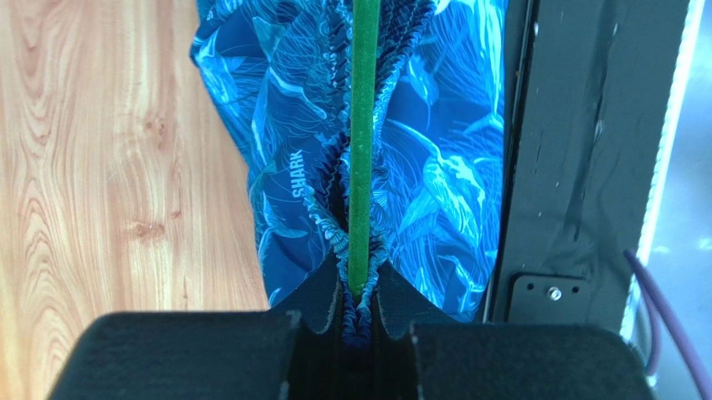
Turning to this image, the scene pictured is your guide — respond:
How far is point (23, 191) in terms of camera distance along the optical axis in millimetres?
310

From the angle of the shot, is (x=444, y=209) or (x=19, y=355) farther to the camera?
(x=19, y=355)

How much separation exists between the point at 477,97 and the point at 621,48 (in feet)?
0.429

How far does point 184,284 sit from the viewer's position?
32.4 centimetres

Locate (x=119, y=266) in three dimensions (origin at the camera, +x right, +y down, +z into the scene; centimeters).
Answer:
(-21.7, 5.7, 32.1)

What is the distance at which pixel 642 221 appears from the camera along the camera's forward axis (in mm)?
310

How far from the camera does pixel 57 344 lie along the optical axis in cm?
33.3

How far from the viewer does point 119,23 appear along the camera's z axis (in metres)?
0.288

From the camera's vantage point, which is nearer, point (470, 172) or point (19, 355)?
point (470, 172)

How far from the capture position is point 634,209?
307 mm

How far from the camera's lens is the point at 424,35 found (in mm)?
259

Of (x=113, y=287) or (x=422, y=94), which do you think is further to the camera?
(x=113, y=287)

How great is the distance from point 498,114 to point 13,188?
16.19 inches

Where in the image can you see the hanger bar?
(362, 141)

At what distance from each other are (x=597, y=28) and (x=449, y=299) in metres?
0.246

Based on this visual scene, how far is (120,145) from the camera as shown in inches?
11.97

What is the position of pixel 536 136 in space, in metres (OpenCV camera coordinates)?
(0.147, -0.056, 0.302)

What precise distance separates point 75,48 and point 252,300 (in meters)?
0.256
